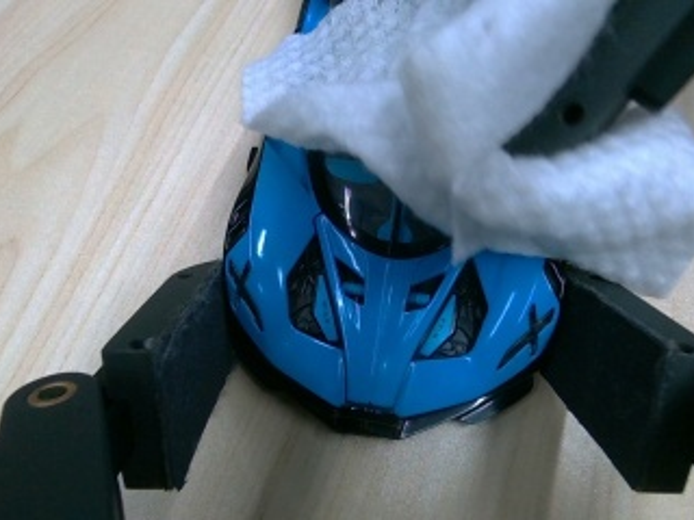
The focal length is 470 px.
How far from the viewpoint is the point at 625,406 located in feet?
0.228

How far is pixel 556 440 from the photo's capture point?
3.94 inches

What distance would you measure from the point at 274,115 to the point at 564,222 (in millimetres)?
45

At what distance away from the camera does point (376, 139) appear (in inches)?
2.68

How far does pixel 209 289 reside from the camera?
0.268ft

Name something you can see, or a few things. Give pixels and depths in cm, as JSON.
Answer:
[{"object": "blue toy car", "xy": [387, 315], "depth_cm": 8.0}, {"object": "white wipe", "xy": [489, 139], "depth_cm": 6.2}]

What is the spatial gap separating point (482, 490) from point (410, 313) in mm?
46

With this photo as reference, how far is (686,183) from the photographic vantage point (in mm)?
66

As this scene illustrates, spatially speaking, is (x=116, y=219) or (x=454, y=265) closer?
(x=454, y=265)

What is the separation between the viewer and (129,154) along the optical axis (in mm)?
130

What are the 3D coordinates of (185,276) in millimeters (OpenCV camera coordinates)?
(-30, 3, 86)

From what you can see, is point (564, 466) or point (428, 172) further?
point (564, 466)

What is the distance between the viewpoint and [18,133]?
133 millimetres

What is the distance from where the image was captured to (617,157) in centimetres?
6.7

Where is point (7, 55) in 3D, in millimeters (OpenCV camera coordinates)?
(-106, -64, 144)

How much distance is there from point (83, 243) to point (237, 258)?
0.060 metres

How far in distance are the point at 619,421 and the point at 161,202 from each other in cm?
11.2

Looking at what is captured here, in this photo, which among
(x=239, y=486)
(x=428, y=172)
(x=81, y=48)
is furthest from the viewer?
(x=81, y=48)
